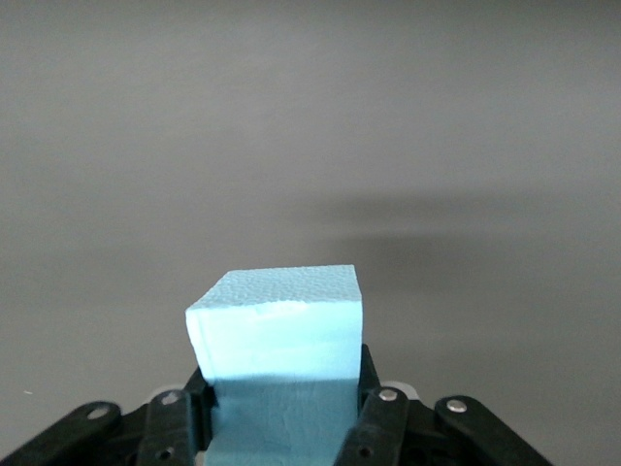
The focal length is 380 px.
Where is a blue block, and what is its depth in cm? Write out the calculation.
Pixel: (275, 332)
Edge pixels: (199, 365), (359, 365)
Span in the image = 359 - 199 = 160 px
Actual span ≈ 5.6 cm
Depth = focal length × actual span / span in the image = 380 × 5.6 / 160 = 13.3 cm
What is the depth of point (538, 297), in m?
0.473
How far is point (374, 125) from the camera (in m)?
0.419
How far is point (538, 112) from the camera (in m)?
0.411
